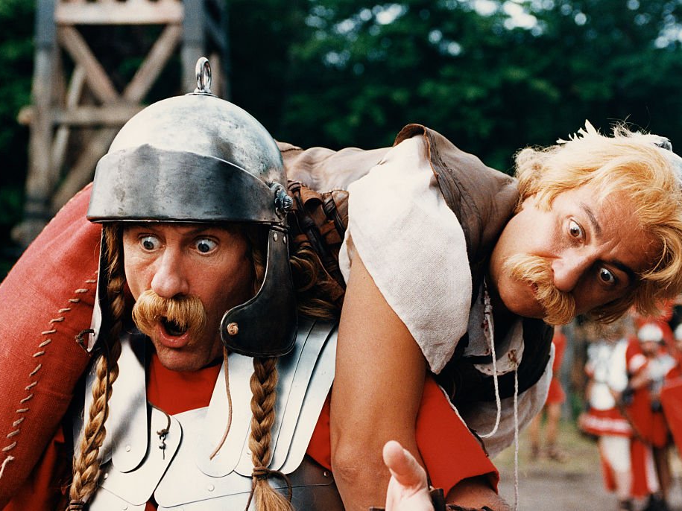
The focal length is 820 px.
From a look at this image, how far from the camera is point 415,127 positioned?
1.97 metres

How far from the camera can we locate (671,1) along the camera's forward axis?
14135 mm

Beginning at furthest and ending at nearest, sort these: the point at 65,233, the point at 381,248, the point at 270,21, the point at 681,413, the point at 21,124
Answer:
the point at 270,21, the point at 21,124, the point at 681,413, the point at 65,233, the point at 381,248

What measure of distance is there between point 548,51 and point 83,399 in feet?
38.5

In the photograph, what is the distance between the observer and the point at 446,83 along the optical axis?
11758 mm

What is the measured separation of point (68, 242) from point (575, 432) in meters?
10.5

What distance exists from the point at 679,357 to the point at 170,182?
610 centimetres

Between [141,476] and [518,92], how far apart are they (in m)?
10.9

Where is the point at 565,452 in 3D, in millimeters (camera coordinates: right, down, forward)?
(2603, 2287, 9556)

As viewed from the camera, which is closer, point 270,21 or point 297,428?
point 297,428

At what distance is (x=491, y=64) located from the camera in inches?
473

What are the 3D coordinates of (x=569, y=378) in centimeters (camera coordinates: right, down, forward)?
(328, 177, 1185)

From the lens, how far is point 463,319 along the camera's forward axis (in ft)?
5.85

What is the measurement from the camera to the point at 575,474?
27.4 feet

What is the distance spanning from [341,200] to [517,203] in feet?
1.41

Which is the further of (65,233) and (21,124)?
(21,124)

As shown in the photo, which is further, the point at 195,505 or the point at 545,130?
the point at 545,130

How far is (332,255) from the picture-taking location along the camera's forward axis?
6.70 ft

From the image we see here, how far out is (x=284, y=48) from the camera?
13875 millimetres

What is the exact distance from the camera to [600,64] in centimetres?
1329

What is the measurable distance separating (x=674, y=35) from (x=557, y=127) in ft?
12.4

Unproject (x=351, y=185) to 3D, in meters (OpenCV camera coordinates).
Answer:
(0.02, -0.16, 1.91)

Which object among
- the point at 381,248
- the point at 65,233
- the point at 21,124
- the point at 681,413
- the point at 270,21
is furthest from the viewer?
the point at 270,21
